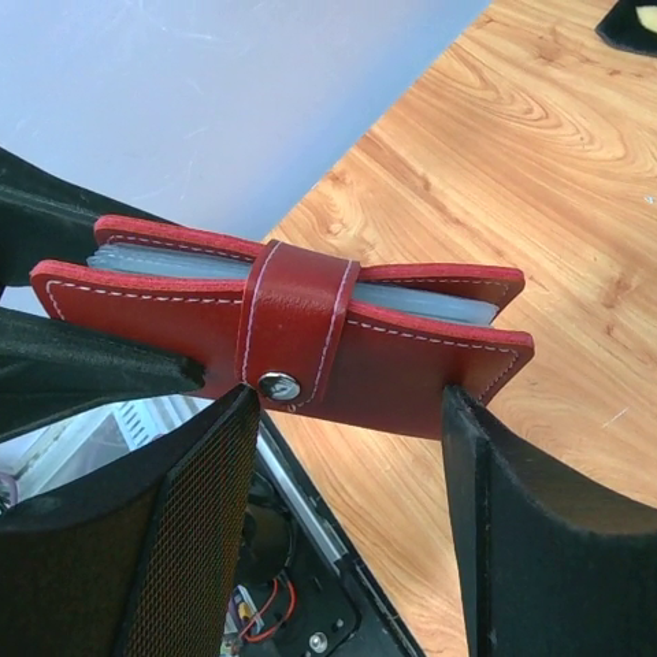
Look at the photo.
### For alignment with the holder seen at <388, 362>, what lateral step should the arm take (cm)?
right: 0.9 centimetres

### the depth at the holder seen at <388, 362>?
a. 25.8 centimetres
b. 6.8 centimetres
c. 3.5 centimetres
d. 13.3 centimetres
d.

